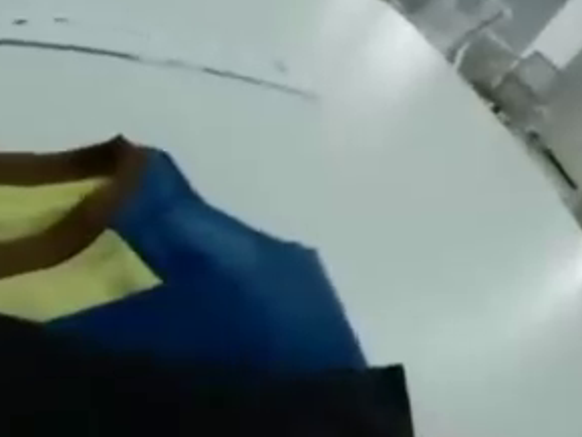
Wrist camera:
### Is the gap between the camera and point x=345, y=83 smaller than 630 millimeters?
yes

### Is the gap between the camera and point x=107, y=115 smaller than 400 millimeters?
yes

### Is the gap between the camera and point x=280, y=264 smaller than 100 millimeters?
no

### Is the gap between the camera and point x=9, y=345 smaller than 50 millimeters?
no

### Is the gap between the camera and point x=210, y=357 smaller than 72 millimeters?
no

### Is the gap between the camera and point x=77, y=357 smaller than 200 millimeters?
yes

